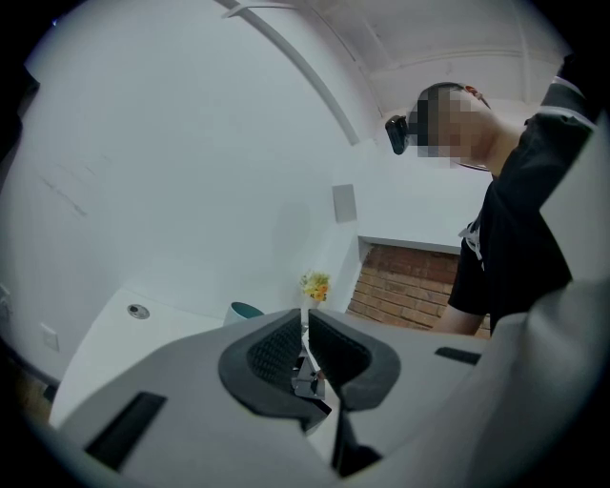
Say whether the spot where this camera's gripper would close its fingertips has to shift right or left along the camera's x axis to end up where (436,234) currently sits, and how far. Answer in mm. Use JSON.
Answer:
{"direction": "right", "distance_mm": 602}

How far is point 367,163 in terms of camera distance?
0.82 meters

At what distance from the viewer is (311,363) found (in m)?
0.20

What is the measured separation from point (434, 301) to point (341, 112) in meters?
1.23

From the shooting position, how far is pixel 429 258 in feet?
2.05

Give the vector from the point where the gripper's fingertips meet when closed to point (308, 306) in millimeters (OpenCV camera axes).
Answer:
(9, 231, 507)

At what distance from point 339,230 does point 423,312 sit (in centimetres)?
63.1

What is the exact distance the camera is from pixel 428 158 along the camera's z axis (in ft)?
2.25

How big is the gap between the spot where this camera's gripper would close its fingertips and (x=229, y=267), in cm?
48.0

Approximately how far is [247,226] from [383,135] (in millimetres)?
1409

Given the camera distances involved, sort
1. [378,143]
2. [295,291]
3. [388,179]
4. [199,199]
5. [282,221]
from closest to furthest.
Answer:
[199,199] → [282,221] → [295,291] → [388,179] → [378,143]

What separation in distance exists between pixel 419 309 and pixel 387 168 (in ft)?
2.99

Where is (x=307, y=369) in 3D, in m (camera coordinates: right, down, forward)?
(0.005, 0.214, 0.198)

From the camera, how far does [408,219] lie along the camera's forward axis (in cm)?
65.1

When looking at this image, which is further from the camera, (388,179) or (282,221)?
(388,179)

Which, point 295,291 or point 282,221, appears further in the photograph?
point 295,291

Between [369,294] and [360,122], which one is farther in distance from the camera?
[360,122]

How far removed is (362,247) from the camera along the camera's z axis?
2.800 ft

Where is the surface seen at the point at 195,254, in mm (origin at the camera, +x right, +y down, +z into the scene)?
(-359, 38, 411)

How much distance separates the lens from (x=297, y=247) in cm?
70.8

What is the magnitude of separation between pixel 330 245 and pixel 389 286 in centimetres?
40.7

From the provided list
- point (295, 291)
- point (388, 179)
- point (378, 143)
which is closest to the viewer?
point (295, 291)

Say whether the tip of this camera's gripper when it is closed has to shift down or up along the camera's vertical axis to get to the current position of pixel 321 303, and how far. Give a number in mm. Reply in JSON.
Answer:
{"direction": "down", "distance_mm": 242}

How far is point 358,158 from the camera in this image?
797 mm

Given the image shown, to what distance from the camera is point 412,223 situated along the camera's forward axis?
24.82 inches

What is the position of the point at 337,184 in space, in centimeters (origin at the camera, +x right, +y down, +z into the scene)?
(19.5, -34.6, 79.8)

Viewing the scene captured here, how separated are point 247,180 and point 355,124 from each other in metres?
0.94
